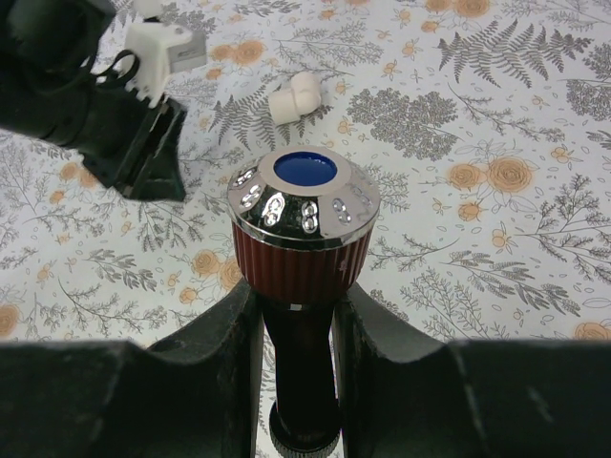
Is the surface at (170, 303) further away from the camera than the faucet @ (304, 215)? Yep
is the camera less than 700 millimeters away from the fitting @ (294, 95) Yep
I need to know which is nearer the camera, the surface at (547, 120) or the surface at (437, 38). The surface at (547, 120) is nearer the lens.
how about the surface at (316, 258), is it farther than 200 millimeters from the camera Nope
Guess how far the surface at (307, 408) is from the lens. The depth is 122 millimeters.
